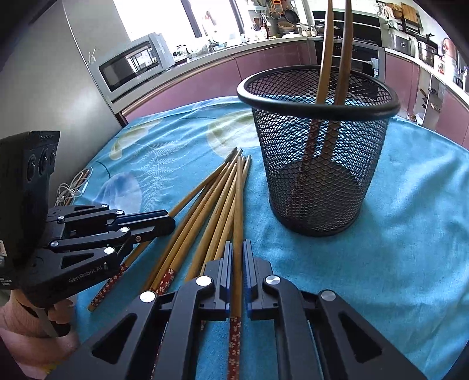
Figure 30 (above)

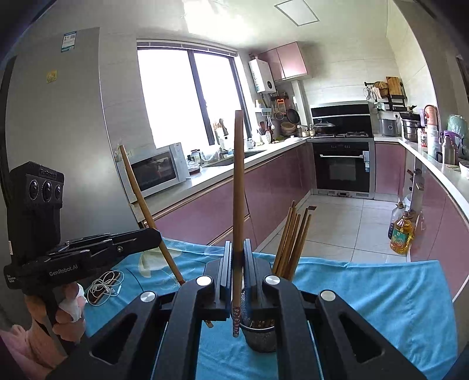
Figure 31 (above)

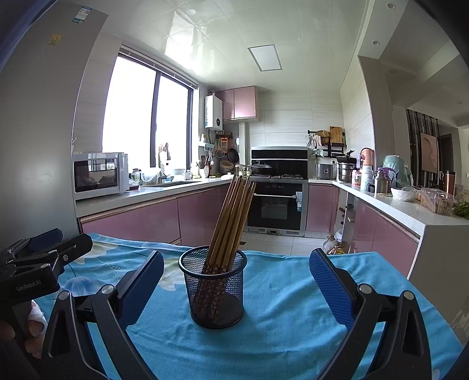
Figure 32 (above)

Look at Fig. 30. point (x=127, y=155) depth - 30 cm
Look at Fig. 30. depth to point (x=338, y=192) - 9 cm
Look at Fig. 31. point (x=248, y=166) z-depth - 130 cm
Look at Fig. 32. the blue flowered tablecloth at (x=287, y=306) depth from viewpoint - 24 cm
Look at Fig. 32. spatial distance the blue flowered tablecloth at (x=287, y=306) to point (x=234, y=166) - 277 cm
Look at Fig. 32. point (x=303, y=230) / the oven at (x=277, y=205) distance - 50 cm
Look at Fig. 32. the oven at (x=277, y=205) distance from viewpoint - 239 cm
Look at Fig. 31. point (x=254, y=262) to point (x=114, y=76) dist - 161 cm
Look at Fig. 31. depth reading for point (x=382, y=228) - 132 cm
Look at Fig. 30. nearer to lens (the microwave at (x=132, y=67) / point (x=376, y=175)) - point (x=376, y=175)
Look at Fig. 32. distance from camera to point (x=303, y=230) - 231 cm
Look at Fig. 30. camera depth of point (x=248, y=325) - 10 cm
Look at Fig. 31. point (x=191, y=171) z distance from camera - 130 cm
